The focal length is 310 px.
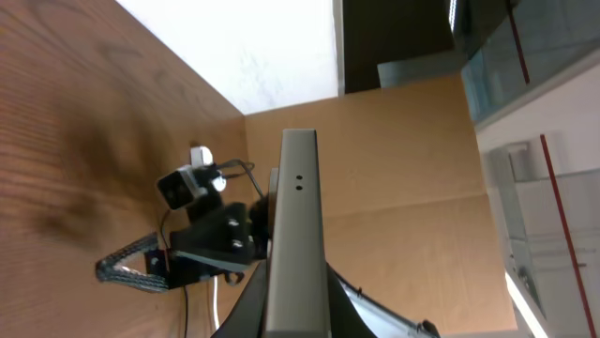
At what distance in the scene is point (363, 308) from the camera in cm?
39.7

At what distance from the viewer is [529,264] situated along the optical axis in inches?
115.82

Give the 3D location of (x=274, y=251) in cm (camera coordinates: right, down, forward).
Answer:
(-0.7, 2.0, 7.6)

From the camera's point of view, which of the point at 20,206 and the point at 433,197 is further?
the point at 433,197

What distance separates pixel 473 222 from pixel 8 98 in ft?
3.587

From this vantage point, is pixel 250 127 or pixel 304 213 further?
pixel 250 127

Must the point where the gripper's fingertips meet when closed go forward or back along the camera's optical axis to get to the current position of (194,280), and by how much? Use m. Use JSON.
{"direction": "forward", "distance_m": 0.230}

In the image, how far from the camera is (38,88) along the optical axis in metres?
0.345

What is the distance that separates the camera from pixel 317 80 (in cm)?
93.8

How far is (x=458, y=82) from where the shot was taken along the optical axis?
40.16 inches

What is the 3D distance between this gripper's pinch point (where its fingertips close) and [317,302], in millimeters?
30

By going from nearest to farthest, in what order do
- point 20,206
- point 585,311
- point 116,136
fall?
point 20,206 < point 116,136 < point 585,311

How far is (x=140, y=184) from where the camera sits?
50.0 cm

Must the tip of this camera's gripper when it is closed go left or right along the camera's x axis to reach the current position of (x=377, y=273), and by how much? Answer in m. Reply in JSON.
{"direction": "right", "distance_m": 0.246}

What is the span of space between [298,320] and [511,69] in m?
3.542

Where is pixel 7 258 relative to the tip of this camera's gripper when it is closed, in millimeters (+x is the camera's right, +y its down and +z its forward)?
(-281, 51, 193)

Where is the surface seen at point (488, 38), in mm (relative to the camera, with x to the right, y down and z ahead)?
(1896, -1326, 3062)

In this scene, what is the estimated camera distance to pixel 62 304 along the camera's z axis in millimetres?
335

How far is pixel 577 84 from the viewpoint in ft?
4.812

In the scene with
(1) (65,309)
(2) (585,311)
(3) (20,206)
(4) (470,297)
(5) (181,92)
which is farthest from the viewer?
(2) (585,311)

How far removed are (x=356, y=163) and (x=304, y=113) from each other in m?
0.265

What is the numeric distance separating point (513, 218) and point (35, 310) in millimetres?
3705

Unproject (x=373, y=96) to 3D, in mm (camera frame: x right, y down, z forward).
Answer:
(250, -257, 1065)

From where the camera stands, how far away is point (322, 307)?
6.5cm

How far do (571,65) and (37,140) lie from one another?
6.206ft

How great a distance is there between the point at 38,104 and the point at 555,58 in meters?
3.312

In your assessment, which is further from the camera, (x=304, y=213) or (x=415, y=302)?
(x=415, y=302)
